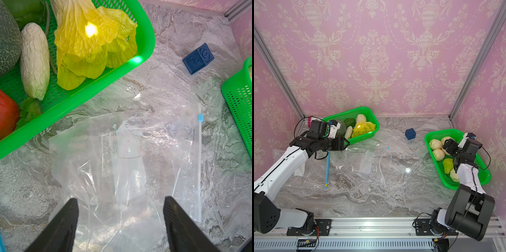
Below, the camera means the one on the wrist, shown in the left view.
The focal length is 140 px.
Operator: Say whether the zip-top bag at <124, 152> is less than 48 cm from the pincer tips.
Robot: yes
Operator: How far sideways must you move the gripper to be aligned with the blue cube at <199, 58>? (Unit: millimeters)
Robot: right: 222 mm
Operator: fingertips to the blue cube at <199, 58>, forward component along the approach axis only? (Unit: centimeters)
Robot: approximately 38.0 cm
